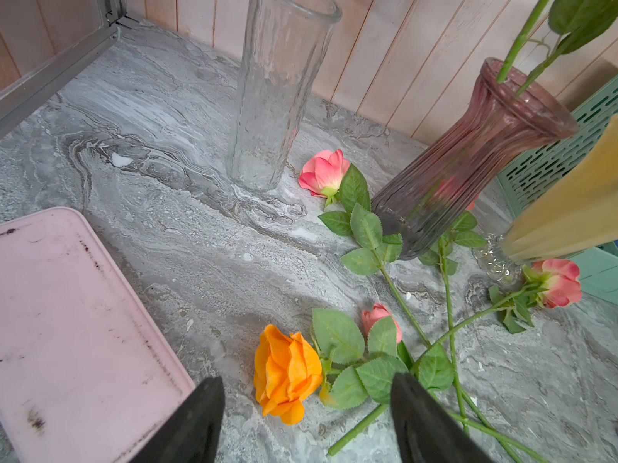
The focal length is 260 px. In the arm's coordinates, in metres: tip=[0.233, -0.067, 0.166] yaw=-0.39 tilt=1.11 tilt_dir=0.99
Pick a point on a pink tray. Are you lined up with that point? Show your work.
Pink tray: at (43, 320)
Where the gripper would land if lowered straight down: (243, 408)
Error right in the picture: about -0.148 m
Error up in the picture: about 0.046 m
Picture right, in the arm's axes = (cos(yaw), sin(yaw)) = (cos(-0.39), sin(-0.39)) = (0.925, -0.380)
Picture up, in the arm's axes = (-sin(yaw), cos(yaw)) = (0.380, 0.925)
Move = error right * picture right + error up * picture up = -0.148 * (0.925, -0.380) + 0.046 * (0.380, 0.925) = (-0.119, 0.099) m
Goal = tip + move = (0.233, -0.067) + (-0.119, 0.099) = (0.114, 0.032) m
Distance to move = sqrt((-0.119)^2 + 0.099^2) = 0.155 m
Lined up (within 0.02 m)? 0.155 >= 0.02, so no
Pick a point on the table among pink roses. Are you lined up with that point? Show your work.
Table among pink roses: at (198, 262)
Where the gripper would land if lowered straight down: (243, 408)
Error right in the picture: about -0.061 m
Error up in the picture: about 0.119 m
Picture right, in the arm's axes = (cos(yaw), sin(yaw)) = (cos(-0.39), sin(-0.39)) = (0.925, -0.380)
Picture up, in the arm's axes = (-sin(yaw), cos(yaw)) = (0.380, 0.925)
Move = error right * picture right + error up * picture up = -0.061 * (0.925, -0.380) + 0.119 * (0.380, 0.925) = (-0.011, 0.133) m
Goal = tip + move = (0.233, -0.067) + (-0.011, 0.133) = (0.222, 0.066) m
Distance to move = sqrt((-0.011)^2 + 0.133^2) = 0.133 m
Lined up (within 0.02 m)? 0.133 >= 0.02, so no
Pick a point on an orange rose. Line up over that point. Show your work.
Orange rose: at (288, 373)
Where the gripper would land if lowered straight down: (243, 408)
Error right in the picture: about 0.023 m
Error up in the picture: about 0.019 m
Picture right, in the arm's axes = (cos(yaw), sin(yaw)) = (cos(-0.39), sin(-0.39)) = (0.925, -0.380)
Picture up, in the arm's axes = (-sin(yaw), cos(yaw)) = (0.380, 0.925)
Move = error right * picture right + error up * picture up = 0.023 * (0.925, -0.380) + 0.019 * (0.380, 0.925) = (0.028, 0.009) m
Goal = tip + move = (0.233, -0.067) + (0.028, 0.009) = (0.261, -0.058) m
Distance to move = sqrt(0.028^2 + 0.009^2) = 0.029 m
Lined up to begin with (within 0.02 m)? 0.029 >= 0.02, so no
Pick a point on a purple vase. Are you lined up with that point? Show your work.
Purple vase: at (465, 159)
Where the gripper would land if lowered straight down: (243, 408)
Error right in the picture: about 0.169 m
Error up in the picture: about 0.191 m
Picture right, in the arm's axes = (cos(yaw), sin(yaw)) = (cos(-0.39), sin(-0.39)) = (0.925, -0.380)
Picture up, in the arm's axes = (-sin(yaw), cos(yaw)) = (0.380, 0.925)
Move = error right * picture right + error up * picture up = 0.169 * (0.925, -0.380) + 0.191 * (0.380, 0.925) = (0.229, 0.112) m
Goal = tip + move = (0.233, -0.067) + (0.229, 0.112) = (0.462, 0.045) m
Distance to move = sqrt(0.229^2 + 0.112^2) = 0.255 m
Lined up (within 0.02 m)? 0.255 >= 0.02, so no
